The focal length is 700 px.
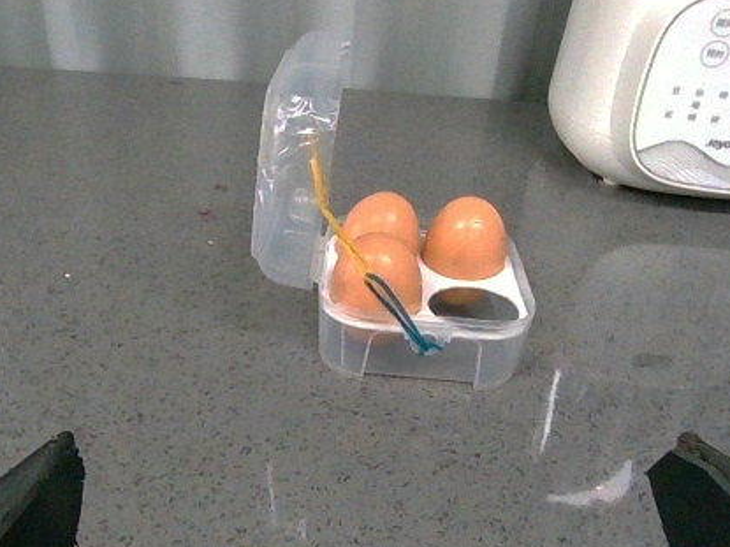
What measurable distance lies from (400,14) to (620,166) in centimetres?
31.3

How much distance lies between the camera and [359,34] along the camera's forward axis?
75.1 cm

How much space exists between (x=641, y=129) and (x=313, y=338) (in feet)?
0.983

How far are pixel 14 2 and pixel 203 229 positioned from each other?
0.464 meters

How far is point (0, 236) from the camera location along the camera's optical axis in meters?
0.423

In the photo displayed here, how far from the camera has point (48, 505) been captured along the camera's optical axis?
0.083 m

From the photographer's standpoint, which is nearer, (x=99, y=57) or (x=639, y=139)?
(x=639, y=139)

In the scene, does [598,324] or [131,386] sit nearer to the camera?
[131,386]

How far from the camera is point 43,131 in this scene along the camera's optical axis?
59.4 centimetres

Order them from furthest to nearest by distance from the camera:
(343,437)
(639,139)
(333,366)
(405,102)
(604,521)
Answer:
1. (405,102)
2. (639,139)
3. (333,366)
4. (343,437)
5. (604,521)

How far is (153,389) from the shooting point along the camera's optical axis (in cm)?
31.1

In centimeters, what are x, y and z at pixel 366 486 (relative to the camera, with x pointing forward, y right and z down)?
(27.3, 0.0, 8.4)

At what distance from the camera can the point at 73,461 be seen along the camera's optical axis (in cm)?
9.3

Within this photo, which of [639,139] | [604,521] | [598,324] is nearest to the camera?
[604,521]

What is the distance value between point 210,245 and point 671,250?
0.304 meters

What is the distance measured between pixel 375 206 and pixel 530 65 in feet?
1.574

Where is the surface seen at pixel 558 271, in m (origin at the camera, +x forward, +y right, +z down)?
(0.445, 0.118, 0.000)

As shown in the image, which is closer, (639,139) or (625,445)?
(625,445)

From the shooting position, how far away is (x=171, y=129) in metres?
0.620

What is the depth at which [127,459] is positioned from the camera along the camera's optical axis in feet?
0.892

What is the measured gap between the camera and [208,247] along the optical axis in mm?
432

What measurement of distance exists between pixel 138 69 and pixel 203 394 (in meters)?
0.562

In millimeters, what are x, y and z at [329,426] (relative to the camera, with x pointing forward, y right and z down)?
(302, -16, 66)
